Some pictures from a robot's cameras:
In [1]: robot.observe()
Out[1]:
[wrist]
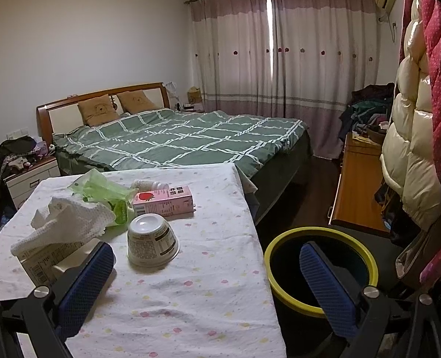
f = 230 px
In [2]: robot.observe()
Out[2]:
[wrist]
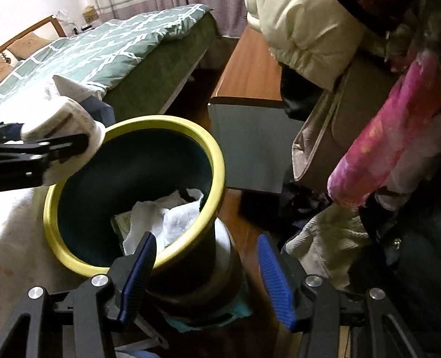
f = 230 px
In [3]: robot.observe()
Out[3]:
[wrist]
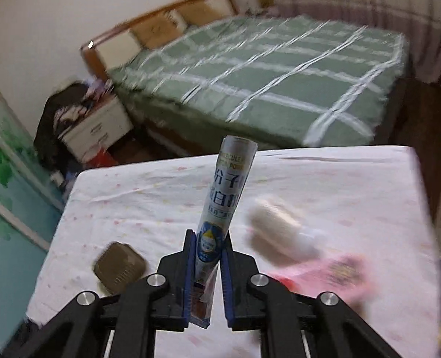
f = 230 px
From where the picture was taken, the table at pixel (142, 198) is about 0.36 metres away.
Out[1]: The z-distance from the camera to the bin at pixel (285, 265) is 0.46 metres.
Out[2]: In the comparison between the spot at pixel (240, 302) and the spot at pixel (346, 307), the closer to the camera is the spot at pixel (346, 307).
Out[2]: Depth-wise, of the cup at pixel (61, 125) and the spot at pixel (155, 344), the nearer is the cup at pixel (61, 125).
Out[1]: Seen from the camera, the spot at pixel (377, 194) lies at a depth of 0.78 metres.
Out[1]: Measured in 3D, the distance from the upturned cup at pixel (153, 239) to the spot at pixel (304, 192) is 2.03 metres.
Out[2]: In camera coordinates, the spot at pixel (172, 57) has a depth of 1.16 metres.
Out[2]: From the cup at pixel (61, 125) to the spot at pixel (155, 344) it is 0.73 metres.
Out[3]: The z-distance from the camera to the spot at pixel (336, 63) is 0.88 metres.
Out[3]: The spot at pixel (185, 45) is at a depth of 1.70 metres.
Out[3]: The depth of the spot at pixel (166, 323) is 0.06 metres.
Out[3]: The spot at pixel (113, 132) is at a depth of 1.77 metres.
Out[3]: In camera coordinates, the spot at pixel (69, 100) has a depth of 1.47 metres.
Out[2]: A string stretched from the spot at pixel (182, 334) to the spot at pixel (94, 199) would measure 0.63 metres.
